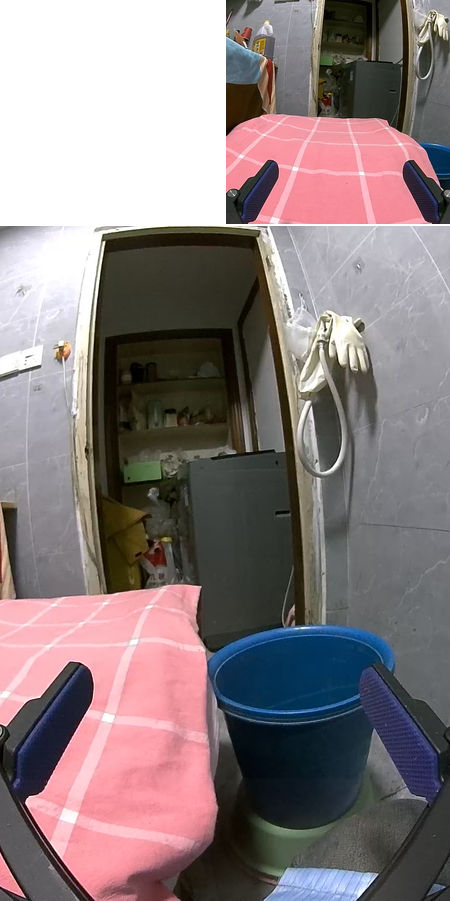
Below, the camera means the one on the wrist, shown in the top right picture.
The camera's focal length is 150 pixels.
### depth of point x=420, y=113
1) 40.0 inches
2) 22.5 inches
1) 40.0 inches

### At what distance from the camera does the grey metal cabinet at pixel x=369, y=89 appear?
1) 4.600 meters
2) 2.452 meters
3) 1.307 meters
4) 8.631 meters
3) 1.307 meters

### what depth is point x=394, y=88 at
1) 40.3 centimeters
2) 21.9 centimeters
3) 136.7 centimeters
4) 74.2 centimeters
3) 136.7 centimeters

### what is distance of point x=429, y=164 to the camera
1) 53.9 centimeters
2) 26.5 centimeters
2) 26.5 centimeters

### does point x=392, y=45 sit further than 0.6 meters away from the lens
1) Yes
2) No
1) Yes

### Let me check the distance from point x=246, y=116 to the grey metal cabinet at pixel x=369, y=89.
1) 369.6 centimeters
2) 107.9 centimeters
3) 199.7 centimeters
2) 107.9 centimeters

